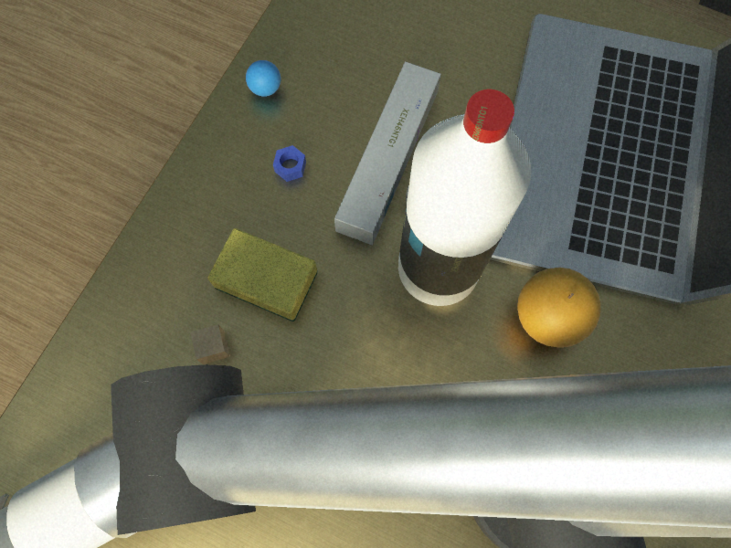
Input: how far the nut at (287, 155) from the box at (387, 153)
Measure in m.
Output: Straight-line distance, the nut at (287, 155) to the box at (387, 153): 0.116 metres.
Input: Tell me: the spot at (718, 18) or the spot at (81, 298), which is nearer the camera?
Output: Of the spot at (718, 18) and the spot at (81, 298), the camera is closer to the spot at (81, 298).
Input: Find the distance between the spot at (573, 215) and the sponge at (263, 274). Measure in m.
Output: A string stretched from the spot at (573, 215) to the sponge at (263, 274) would measure 0.337 metres.
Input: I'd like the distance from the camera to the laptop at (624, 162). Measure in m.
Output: Judging by eye, the laptop at (624, 162) is 0.738 metres from the camera.
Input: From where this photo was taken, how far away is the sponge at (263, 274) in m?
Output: Relative to the camera, the sponge at (263, 274) sits at a depth of 0.675 metres.
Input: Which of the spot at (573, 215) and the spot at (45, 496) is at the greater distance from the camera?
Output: Ranking the spot at (573, 215) and the spot at (45, 496) by depth, the farther comes out as the spot at (573, 215).
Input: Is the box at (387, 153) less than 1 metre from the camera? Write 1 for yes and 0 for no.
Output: 1
